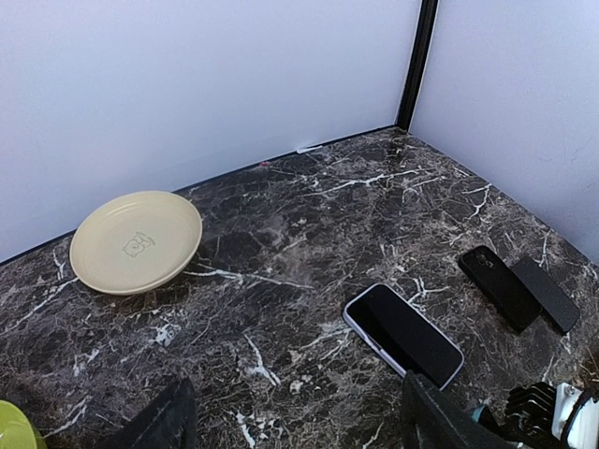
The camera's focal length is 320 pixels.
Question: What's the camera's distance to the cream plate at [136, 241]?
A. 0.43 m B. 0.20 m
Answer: A.

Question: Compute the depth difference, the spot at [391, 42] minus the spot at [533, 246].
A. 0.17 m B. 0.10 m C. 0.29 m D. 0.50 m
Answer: A.

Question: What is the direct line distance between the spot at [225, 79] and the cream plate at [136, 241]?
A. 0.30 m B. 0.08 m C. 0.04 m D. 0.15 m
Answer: A.

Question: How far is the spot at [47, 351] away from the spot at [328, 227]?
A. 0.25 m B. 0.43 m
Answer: B.

